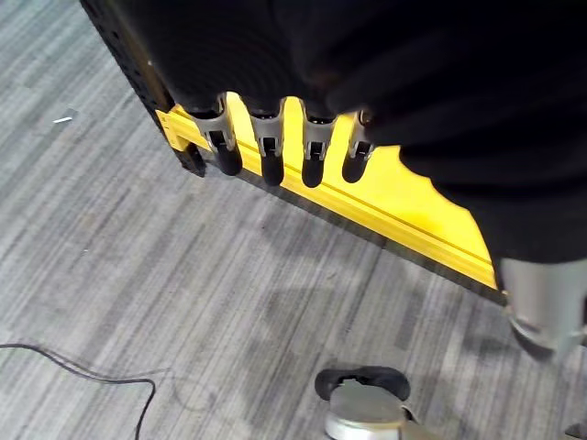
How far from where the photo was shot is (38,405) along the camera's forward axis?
1.779 feet

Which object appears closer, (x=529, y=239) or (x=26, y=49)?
(x=529, y=239)

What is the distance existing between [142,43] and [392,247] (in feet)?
2.15

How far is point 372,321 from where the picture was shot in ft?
2.02

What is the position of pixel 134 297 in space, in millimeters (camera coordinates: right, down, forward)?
(-351, 130, 610)

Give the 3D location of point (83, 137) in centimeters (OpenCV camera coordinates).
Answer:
(-53.5, -24.4, 70.9)

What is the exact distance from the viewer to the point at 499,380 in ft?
1.87

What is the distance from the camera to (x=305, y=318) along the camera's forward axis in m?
0.61

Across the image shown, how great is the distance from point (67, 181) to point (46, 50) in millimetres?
429

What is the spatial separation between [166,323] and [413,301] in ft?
1.74

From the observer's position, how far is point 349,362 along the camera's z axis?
594mm

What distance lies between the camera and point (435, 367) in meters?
0.59

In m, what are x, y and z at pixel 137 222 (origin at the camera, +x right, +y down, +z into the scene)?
(-0.371, -0.032, 0.656)

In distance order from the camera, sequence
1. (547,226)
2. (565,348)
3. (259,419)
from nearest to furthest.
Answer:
(547,226) → (565,348) → (259,419)

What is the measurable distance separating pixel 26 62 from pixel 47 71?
7.2 centimetres

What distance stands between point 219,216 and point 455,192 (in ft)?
2.10

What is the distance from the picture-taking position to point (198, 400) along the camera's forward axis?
56.5cm

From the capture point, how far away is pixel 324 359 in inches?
23.40

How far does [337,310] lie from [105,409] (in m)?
0.49

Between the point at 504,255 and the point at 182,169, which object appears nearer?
the point at 504,255

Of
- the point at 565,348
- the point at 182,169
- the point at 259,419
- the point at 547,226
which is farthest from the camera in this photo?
the point at 182,169

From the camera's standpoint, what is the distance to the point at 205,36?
6.1 cm

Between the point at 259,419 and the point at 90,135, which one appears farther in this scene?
the point at 90,135
